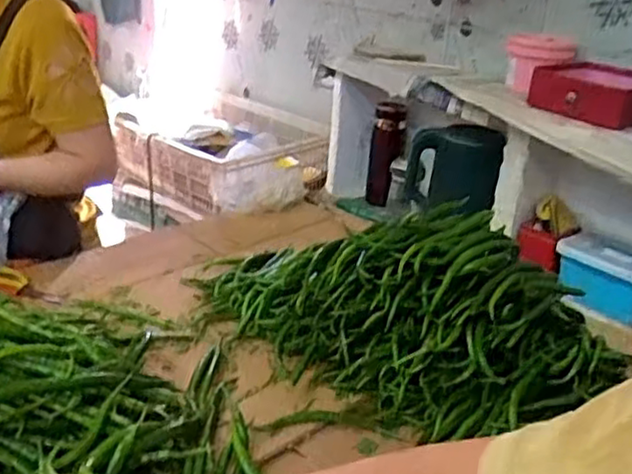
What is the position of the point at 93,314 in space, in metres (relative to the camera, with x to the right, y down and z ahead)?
(-0.343, 0.119, 1.079)

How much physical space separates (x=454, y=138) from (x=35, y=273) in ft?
2.580

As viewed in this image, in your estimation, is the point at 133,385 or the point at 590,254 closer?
the point at 133,385

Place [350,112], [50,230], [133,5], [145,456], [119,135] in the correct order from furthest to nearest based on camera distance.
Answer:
[133,5] > [119,135] > [350,112] > [50,230] > [145,456]

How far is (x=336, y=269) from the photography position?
96.7cm

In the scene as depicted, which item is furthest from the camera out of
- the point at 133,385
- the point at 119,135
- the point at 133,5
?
the point at 133,5

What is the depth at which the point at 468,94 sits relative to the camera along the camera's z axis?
1.201m

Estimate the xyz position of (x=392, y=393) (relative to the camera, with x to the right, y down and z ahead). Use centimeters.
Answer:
(10.0, 20.5, 90.4)

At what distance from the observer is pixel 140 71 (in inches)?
104.39

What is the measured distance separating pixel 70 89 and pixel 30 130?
4.78 inches

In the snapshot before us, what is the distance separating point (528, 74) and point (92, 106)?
2.374 ft

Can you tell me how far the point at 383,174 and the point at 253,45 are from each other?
0.556 m

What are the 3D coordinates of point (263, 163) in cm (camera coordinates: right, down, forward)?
(-11.8, -16.7, 156.4)

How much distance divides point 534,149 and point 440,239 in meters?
0.380

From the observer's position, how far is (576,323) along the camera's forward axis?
92.0 centimetres

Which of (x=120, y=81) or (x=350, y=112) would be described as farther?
(x=120, y=81)

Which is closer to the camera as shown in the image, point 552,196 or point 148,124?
point 552,196

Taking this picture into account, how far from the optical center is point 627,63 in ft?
3.693

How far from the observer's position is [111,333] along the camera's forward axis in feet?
3.424

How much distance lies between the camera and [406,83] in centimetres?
136.0

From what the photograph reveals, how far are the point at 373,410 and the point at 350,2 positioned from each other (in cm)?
98.9

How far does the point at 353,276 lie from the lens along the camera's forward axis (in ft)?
3.063

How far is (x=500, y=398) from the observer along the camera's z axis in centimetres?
81.3
